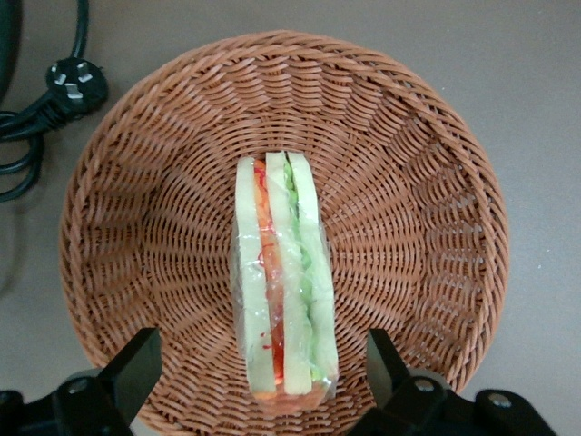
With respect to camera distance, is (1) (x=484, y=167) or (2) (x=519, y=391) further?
(2) (x=519, y=391)

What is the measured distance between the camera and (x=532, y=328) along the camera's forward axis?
0.29 m

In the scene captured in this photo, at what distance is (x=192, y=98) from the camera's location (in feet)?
0.75

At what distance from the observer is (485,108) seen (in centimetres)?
26.4

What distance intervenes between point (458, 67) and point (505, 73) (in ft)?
0.11

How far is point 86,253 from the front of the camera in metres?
0.24

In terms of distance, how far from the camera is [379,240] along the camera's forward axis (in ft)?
0.85

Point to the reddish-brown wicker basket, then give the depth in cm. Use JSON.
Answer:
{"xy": [426, 226], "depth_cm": 26.0}

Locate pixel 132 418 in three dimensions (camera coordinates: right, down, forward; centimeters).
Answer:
(-5.6, 6.8, 12.2)

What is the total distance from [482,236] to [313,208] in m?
0.11

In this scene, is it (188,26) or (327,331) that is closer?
(327,331)

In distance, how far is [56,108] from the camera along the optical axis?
0.26 metres

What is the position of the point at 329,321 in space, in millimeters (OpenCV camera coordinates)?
(18, 49, 175)

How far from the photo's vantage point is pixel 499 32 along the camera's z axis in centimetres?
25.7

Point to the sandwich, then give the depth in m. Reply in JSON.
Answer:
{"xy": [277, 292], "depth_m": 0.180}

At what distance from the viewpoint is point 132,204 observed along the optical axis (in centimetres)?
25.8

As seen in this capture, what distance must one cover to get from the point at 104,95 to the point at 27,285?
173 mm

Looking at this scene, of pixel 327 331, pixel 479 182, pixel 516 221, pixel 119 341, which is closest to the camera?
pixel 327 331

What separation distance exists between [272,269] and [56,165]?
0.695 ft
